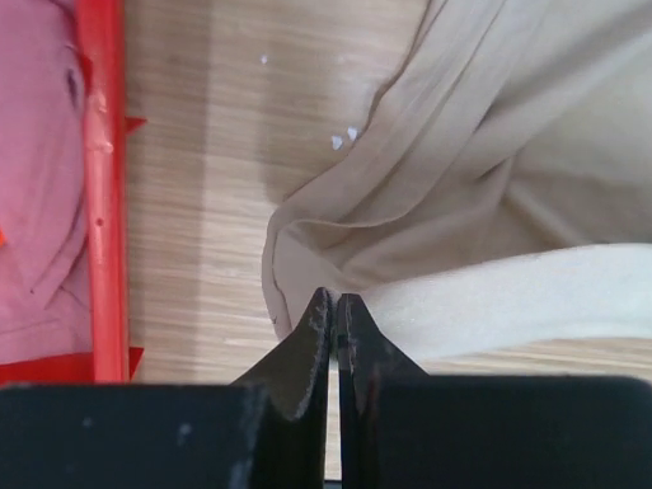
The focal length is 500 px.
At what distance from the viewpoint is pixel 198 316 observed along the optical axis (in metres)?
0.326

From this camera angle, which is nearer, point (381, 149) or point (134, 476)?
point (134, 476)

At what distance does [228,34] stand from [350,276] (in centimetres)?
14.8

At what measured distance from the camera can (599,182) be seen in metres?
0.305

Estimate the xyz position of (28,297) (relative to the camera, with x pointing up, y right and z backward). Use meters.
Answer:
(-0.031, -0.173, -0.297)

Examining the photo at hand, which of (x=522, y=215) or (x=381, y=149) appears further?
(x=522, y=215)

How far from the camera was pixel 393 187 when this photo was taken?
290mm

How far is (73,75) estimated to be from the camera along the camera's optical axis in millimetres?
194

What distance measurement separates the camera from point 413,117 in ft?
0.903

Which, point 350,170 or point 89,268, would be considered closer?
point 89,268

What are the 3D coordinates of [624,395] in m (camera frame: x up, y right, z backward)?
(-0.010, 0.021, -0.033)

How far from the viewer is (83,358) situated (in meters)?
0.318

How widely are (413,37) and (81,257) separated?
0.728ft

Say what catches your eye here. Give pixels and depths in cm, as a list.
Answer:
- tan cloth (552, 123): 28.8 cm

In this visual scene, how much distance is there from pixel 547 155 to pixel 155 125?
0.229 m

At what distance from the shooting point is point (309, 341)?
0.340 ft

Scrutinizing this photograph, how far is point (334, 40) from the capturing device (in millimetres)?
266

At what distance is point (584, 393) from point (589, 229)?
32.0 cm
